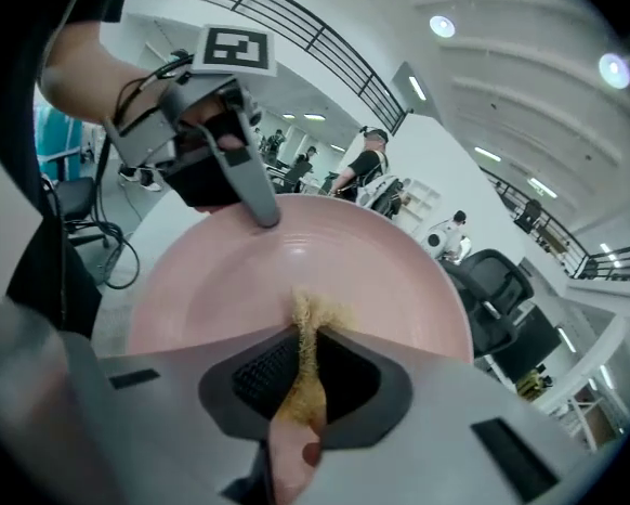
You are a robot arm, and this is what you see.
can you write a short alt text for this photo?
a wide-angle view of a pink plate and handheld grippers in a bright, busy indoor space with people in the background.
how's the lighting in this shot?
it's brightly lit indoors, with several ceiling lights visible.
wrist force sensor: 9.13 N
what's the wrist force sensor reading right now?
9.13 N
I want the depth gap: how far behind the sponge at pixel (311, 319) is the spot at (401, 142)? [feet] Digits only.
10.0
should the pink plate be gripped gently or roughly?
gently
